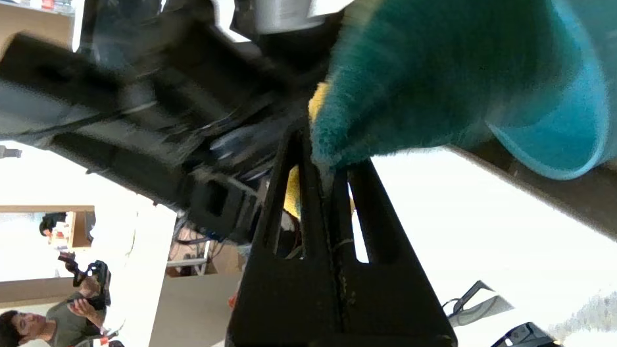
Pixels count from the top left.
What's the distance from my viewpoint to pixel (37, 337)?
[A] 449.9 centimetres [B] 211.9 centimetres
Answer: [B]
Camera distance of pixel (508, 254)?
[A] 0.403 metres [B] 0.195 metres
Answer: [A]
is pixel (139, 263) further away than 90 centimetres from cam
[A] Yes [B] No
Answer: [A]
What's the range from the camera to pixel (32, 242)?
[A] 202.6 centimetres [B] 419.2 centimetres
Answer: [B]
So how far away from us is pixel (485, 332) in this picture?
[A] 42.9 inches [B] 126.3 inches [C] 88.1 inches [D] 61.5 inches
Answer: [A]
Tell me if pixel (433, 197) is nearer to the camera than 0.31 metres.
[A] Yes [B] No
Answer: [B]
